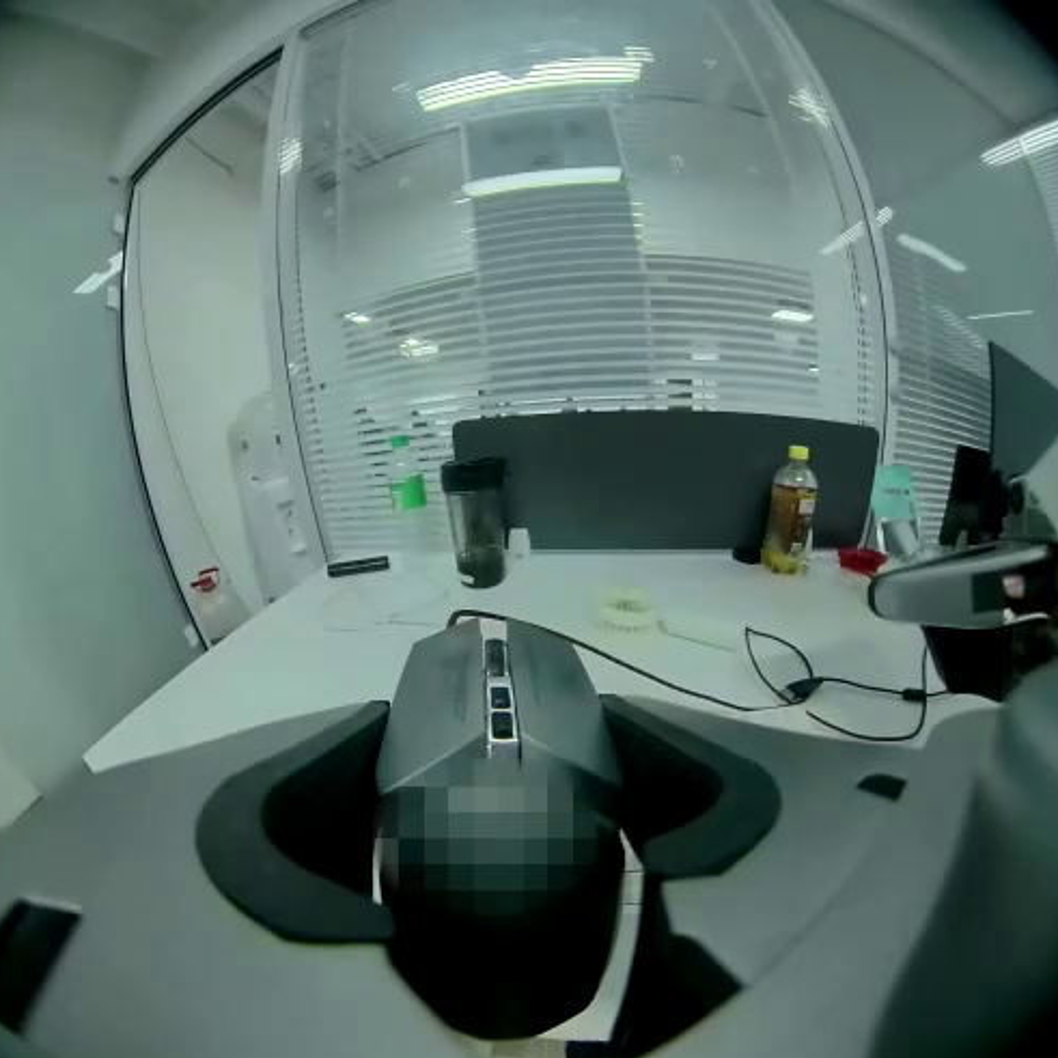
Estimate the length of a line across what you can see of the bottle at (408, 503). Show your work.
Real size: about 21.1 cm
Endpoints: (400, 435), (415, 555)
Apparent size = sqrt((415 - 400)^2 + (555 - 435)^2) = 121 px
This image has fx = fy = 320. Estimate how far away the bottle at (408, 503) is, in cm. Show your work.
Distance from the camera = focal length * real size / apparent size = 320 * 21.1 / 121 = 55.8 cm
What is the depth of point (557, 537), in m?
0.57
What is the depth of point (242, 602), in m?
1.41
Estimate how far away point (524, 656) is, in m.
0.10
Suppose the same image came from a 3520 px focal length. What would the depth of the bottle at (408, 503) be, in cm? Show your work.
Distance from the camera = focal length * real size / apparent size = 3520 * 21.1 / 121 = 613.8 cm
